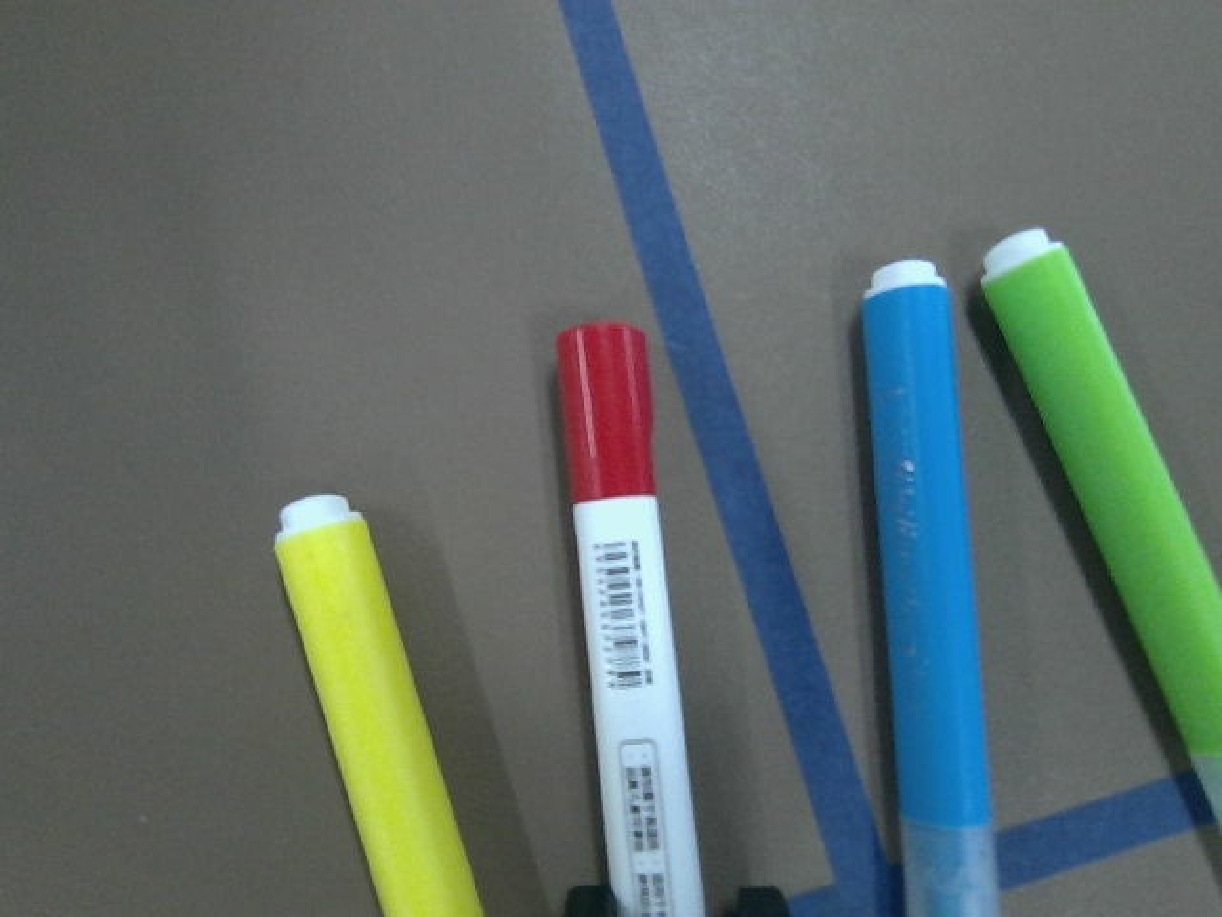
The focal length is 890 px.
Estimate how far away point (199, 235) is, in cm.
17.0
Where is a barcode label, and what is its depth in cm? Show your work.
Position in the image: (617, 558)
Edges: (613, 541), (629, 687)
Size in pixels = √((629 - 613)² + (687 - 541)²) = 147 px
Actual size ≈ 2.4 cm
Distance from the camera = focal length · actual size / size in pixels = 890 · 2.4 / 147 = 14.5 cm
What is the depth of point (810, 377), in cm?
17.0
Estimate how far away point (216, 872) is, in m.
0.156
